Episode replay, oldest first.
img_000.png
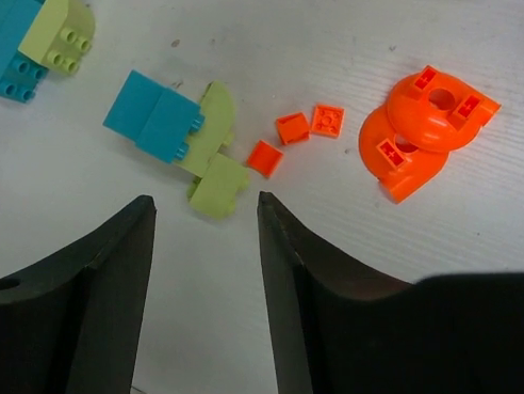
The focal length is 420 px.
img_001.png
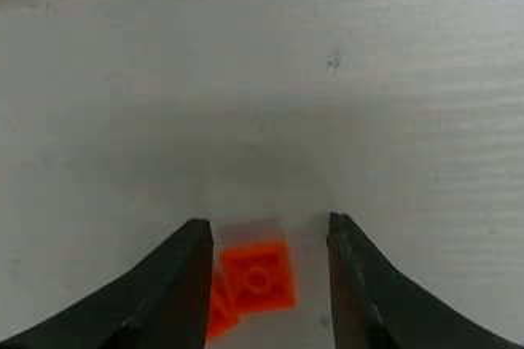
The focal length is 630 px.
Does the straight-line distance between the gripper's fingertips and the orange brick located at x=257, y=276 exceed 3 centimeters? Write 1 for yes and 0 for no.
0

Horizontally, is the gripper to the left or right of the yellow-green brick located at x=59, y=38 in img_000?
right

